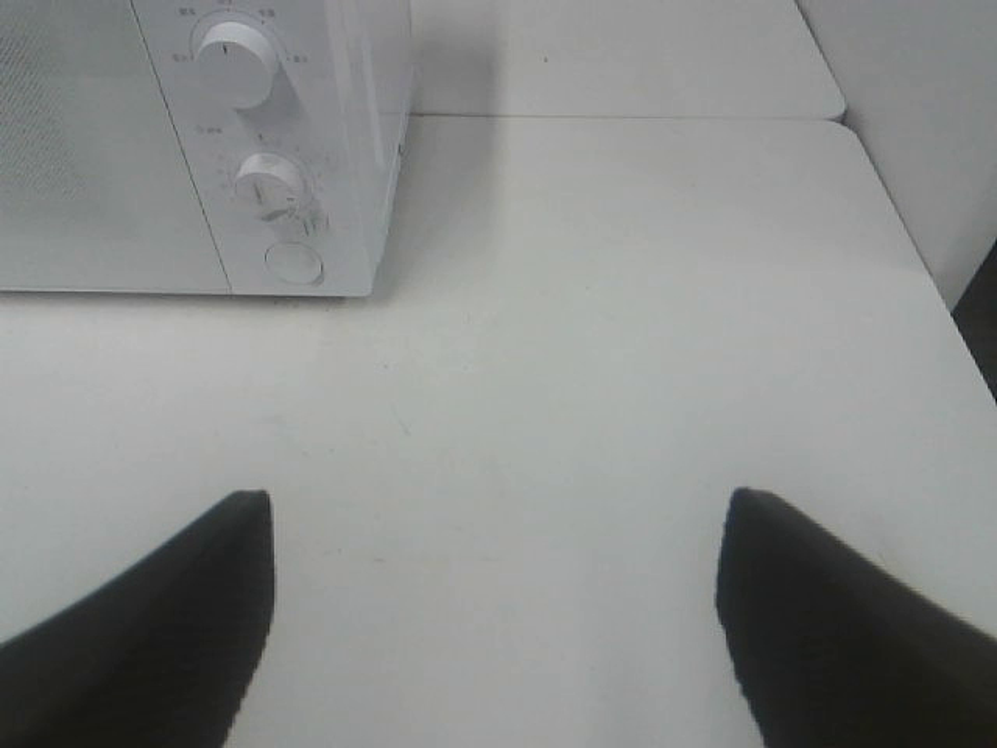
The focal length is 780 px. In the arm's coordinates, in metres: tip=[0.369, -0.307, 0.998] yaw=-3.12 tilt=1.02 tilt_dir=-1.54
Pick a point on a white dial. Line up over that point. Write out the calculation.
White dial: pixel (237, 58)
Where the gripper would land: below the image
Gap right in the image: about -0.122 m
Gap up in the image: about 0.288 m
Image right, in the arm's axes = (cos(yaw), sin(yaw)) = (cos(-3.12), sin(-3.12)) = (-1.000, -0.022)
Image up, in the arm's axes = (-sin(yaw), cos(yaw)) = (0.022, -1.000)
Move = gap right * image right + gap up * image up = -0.122 * (-1.000, -0.022) + 0.288 * (0.022, -1.000) = (0.128, -0.285) m
Goal = tip + move = (0.369, -0.307) + (0.128, -0.285) = (0.497, -0.592) m
Length of the move = sqrt(0.128^2 + (-0.285)^2) = 0.312 m
Lined up before moving (within 0.02 m)? 0.312 >= 0.02, so no
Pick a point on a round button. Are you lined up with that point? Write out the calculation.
Round button: pixel (296, 264)
Where the gripper would land: below the image
Gap right in the image: about -0.123 m
Gap up in the image: about 0.293 m
Image right, in the arm's axes = (cos(yaw), sin(yaw)) = (cos(-3.12), sin(-3.12)) = (-1.000, -0.022)
Image up, in the arm's axes = (-sin(yaw), cos(yaw)) = (0.022, -1.000)
Move = gap right * image right + gap up * image up = -0.123 * (-1.000, -0.022) + 0.293 * (0.022, -1.000) = (0.129, -0.290) m
Goal = tip + move = (0.369, -0.307) + (0.129, -0.290) = (0.498, -0.597) m
Length of the move = sqrt(0.129^2 + (-0.290)^2) = 0.317 m
Lined up (within 0.02 m)? 0.317 >= 0.02, so no
